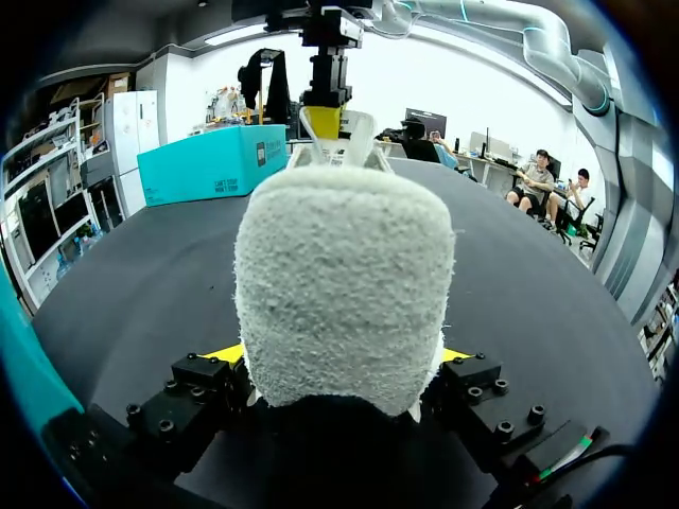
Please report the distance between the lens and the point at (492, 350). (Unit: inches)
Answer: 5.0 inches
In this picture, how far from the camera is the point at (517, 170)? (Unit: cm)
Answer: 217.1 centimeters
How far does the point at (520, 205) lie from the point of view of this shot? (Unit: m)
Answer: 1.886 meters
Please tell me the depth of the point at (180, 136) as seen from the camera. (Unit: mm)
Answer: 2339 millimeters
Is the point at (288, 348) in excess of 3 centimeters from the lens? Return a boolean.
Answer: True
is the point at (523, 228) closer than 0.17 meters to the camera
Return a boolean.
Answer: False
